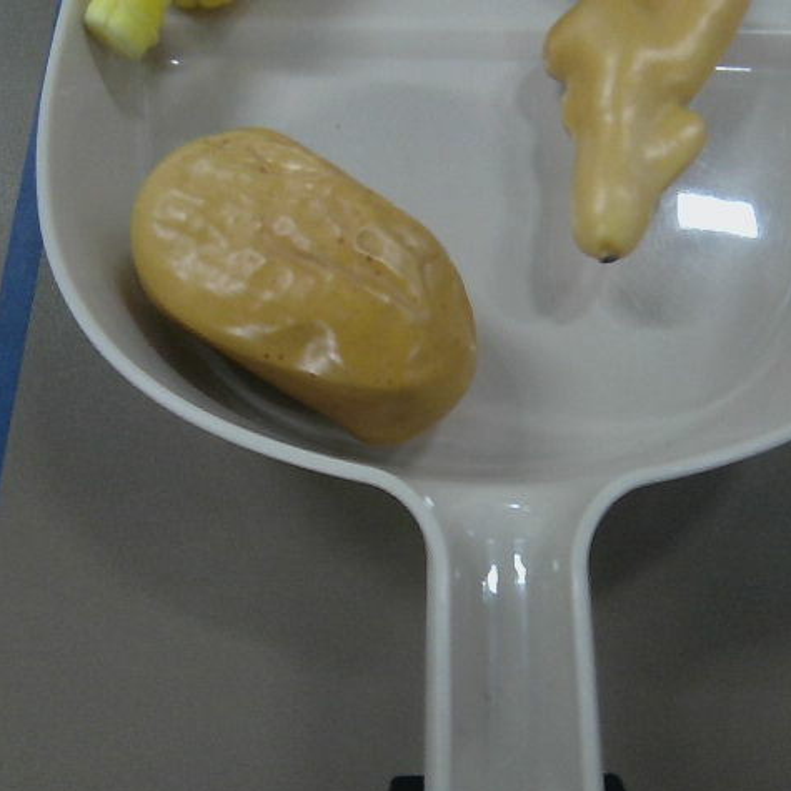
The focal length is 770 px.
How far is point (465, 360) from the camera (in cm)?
18.1
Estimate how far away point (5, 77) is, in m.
0.238
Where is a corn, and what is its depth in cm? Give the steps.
Position in the image: (125, 25)
Edge pixels: (89, 29), (159, 29)
Size in the image = 159 - 89 = 70 px
Physical size ~ 1.7 cm
Distance = focal length * physical size / size in the image = 770 * 1.7 / 70 = 18.7 cm
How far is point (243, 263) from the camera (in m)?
0.167
